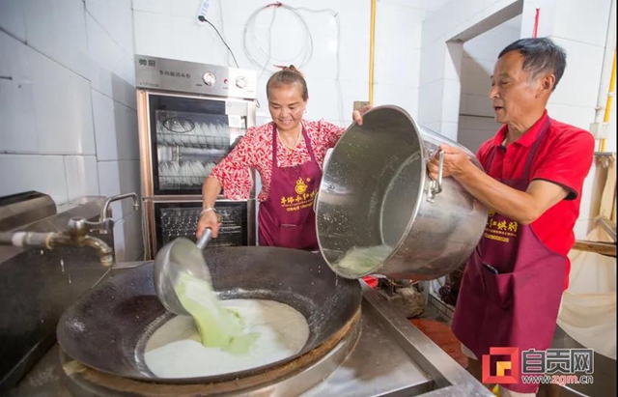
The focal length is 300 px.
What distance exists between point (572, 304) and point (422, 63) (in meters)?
2.08

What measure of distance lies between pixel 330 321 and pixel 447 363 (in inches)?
11.5

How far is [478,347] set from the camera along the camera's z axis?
1057 mm

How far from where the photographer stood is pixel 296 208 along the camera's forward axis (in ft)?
4.32

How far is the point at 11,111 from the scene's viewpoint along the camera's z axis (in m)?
0.69

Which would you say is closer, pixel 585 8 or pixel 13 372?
pixel 13 372

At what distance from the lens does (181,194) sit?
187 centimetres

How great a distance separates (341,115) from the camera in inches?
99.1

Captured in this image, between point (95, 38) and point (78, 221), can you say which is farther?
point (95, 38)

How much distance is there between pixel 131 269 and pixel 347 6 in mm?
2465

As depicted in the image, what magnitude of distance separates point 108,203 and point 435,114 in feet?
7.95

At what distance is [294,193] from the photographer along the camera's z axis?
4.29ft

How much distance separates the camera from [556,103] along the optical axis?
1.59 m

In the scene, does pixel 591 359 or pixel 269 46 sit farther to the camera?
pixel 269 46

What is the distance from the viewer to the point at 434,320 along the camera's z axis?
232 centimetres

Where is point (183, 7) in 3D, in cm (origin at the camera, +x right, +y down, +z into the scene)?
(-86, -131, 208)

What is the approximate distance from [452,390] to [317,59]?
239 cm

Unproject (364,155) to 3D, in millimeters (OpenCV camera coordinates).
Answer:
(189, -148, 1034)

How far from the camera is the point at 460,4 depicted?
2.18 meters

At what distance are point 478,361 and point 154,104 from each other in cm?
200

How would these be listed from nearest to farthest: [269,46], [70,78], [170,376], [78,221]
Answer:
[78,221] < [170,376] < [70,78] < [269,46]

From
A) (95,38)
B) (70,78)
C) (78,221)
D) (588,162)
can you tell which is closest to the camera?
(78,221)

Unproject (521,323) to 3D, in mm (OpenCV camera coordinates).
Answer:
(636, 372, 906)
